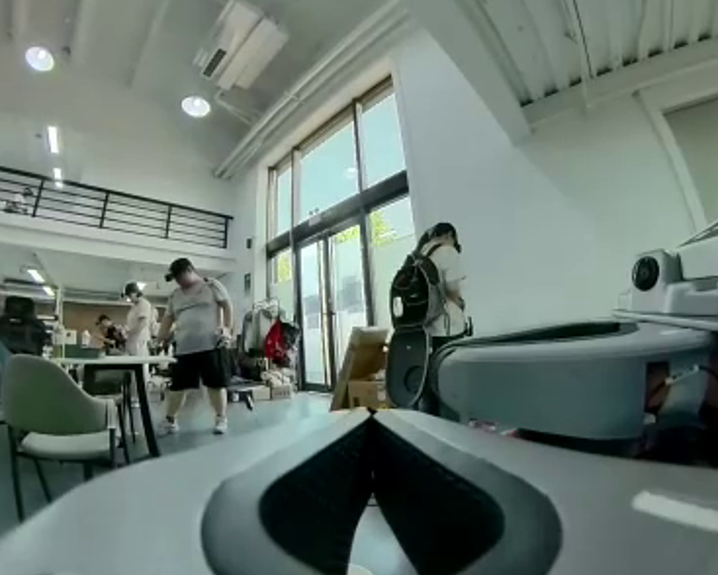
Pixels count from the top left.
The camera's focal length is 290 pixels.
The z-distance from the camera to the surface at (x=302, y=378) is 4.60 meters.
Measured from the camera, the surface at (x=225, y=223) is 6.17 meters away.
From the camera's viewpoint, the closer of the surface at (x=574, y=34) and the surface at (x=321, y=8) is the surface at (x=574, y=34).
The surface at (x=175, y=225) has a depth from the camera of 5.40 meters.
